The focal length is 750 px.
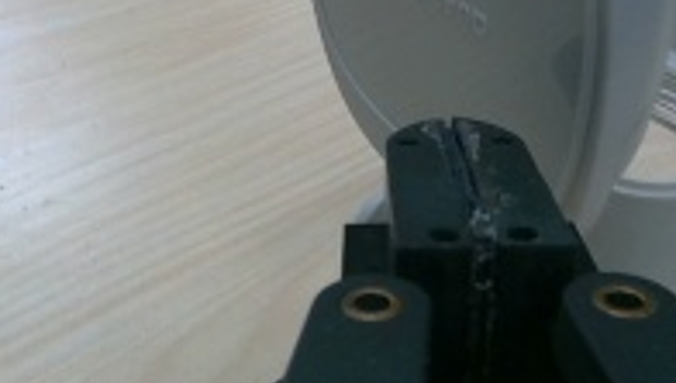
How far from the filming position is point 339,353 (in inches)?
2.62

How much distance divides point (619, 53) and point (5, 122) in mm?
290

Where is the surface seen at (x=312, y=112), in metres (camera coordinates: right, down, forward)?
(-0.011, -0.034, 0.320)

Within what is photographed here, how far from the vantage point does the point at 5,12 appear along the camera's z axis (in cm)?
39.8

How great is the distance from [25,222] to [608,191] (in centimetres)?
22.4

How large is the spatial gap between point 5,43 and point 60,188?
0.122m

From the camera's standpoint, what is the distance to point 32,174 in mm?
301

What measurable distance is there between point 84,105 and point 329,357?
292mm

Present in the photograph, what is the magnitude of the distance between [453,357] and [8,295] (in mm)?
213

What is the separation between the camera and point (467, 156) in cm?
10.5

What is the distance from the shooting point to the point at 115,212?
283mm

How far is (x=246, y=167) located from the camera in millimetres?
297

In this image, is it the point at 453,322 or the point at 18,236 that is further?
the point at 18,236

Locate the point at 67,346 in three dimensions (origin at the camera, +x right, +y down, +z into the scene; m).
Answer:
(-0.083, 0.047, 0.241)

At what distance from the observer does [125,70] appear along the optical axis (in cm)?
35.2

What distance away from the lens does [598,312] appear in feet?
0.232

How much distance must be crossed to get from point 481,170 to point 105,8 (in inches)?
13.47

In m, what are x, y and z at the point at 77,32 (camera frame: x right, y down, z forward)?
(-0.130, -0.080, 0.378)

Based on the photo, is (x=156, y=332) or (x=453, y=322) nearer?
(x=453, y=322)

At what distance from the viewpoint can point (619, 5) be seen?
0.303ft
